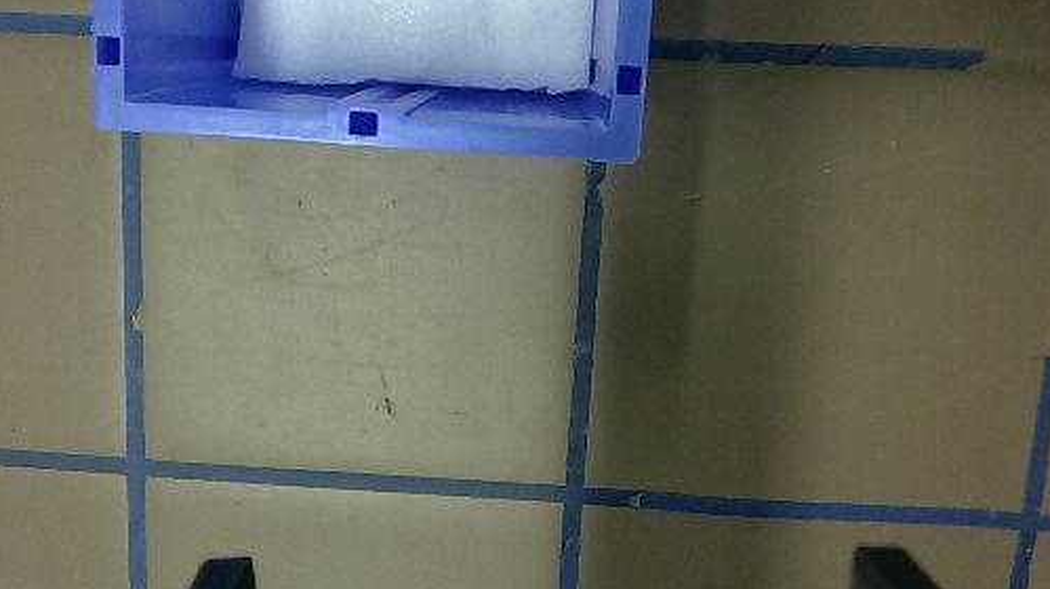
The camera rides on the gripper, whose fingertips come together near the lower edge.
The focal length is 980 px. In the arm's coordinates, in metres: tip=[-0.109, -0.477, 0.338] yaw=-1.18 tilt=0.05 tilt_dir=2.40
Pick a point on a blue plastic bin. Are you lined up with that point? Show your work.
Blue plastic bin: at (167, 9)
Going straight down, the gripper lands at: (533, 248)
Gap right in the image ≈ -0.144 m
Gap up in the image ≈ 0.117 m
Image right, in the arm's axes = (cos(yaw), sin(yaw)) = (cos(-1.18), sin(-1.18)) = (0.381, -0.925)
Image up, in the arm's axes = (-sin(yaw), cos(yaw)) = (0.925, 0.381)
Move = gap right × image right + gap up × image up = -0.144 × (0.381, -0.925) + 0.117 × (0.925, 0.381) = (0.053, 0.178) m
Target = tip + move = (-0.109, -0.477) + (0.053, 0.178) = (-0.056, -0.299) m
Length of the move = √(0.053² + 0.178²) = 0.186 m
Lined up (within 0.02 m)? 0.186 ≥ 0.02, so no
